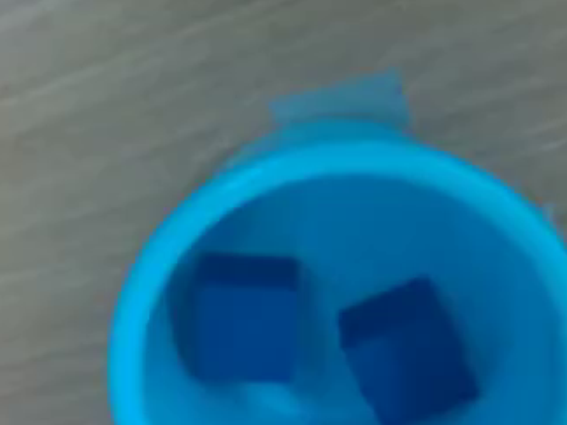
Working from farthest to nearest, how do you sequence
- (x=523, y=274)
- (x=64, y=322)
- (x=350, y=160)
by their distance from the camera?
(x=64, y=322) > (x=523, y=274) > (x=350, y=160)

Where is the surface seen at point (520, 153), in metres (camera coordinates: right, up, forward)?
(0.061, 0.015, 0.286)

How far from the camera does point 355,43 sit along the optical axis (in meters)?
0.28

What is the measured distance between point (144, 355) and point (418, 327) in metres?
0.07

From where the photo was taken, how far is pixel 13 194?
0.943ft

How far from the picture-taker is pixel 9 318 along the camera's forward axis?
11.71 inches

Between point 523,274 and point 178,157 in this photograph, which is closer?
point 523,274

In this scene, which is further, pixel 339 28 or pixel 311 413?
pixel 311 413

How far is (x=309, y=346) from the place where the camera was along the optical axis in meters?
0.29

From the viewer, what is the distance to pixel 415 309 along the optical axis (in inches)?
10.67

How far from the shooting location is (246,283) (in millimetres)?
269

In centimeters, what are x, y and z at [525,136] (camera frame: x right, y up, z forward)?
(6.2, 2.0, 28.5)

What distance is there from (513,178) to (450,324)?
1.69 inches

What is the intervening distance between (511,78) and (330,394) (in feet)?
0.32

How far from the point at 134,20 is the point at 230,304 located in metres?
0.08

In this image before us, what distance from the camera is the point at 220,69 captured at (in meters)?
0.28

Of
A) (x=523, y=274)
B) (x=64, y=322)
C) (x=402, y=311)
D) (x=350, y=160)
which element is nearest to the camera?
(x=350, y=160)

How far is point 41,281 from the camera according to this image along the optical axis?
29.5 centimetres

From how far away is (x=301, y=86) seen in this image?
0.28 metres

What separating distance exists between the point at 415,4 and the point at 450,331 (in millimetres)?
82

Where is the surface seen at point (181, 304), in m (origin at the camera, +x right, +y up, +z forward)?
(-0.025, -0.023, 0.267)

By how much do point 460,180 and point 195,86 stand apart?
0.09 metres
